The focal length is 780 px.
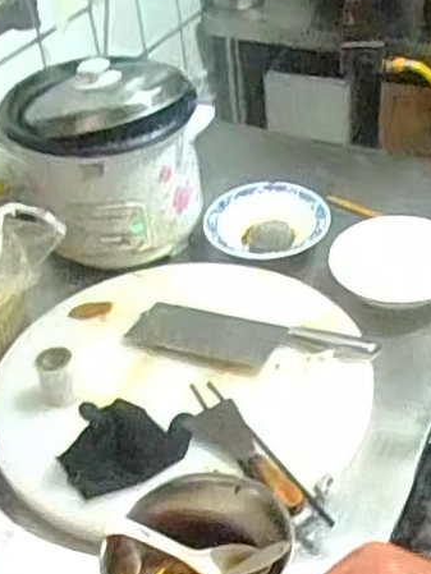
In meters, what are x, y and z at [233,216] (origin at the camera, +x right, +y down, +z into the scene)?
(0.028, -0.093, 1.111)

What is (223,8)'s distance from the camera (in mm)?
1686

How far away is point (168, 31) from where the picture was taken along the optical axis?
5.373 feet

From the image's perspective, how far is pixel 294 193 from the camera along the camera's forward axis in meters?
1.15

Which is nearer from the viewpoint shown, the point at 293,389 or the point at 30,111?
the point at 293,389

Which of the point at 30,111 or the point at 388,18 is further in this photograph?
the point at 388,18

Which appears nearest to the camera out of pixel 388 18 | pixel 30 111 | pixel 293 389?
pixel 293 389

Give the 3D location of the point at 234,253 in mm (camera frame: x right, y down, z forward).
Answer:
(28, -41, 1062)

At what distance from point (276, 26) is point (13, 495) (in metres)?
1.21

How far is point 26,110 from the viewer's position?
1012mm

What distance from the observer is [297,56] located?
1750mm

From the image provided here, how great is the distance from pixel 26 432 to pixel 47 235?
0.24m

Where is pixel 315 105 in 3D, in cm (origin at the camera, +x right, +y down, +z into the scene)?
(24.3, -42.3, 192.0)

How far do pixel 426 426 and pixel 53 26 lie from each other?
90.2cm

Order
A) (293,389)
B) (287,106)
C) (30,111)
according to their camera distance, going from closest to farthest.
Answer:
(293,389) → (30,111) → (287,106)

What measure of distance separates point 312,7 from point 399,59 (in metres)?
0.24

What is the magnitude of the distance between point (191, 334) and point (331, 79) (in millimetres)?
1084

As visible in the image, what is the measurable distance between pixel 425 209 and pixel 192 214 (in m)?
0.36

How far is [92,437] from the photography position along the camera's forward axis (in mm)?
760

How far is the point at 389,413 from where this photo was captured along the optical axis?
2.792 feet

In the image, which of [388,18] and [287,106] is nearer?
[388,18]

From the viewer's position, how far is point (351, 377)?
86.1cm

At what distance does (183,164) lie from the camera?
1.05 meters
